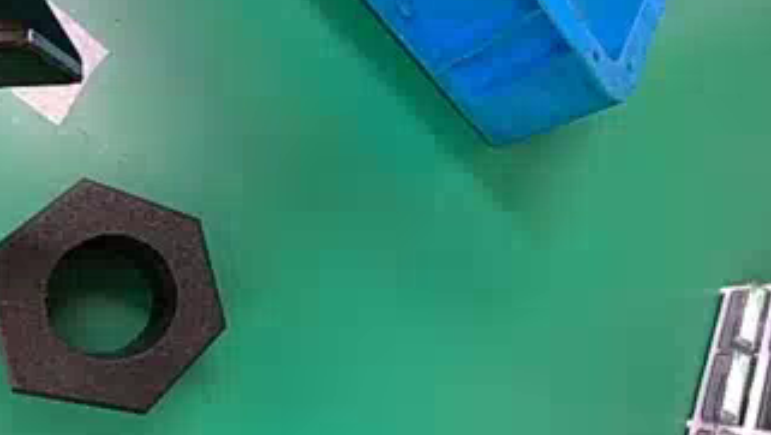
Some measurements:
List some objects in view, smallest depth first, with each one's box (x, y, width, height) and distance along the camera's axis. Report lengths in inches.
1. pink paper piece: [12, 2, 98, 123], 9.6 in
2. clear plastic part: [721, 353, 31, 72], 19.4 in
3. clear plastic part: [735, 286, 34, 65], 20.5 in

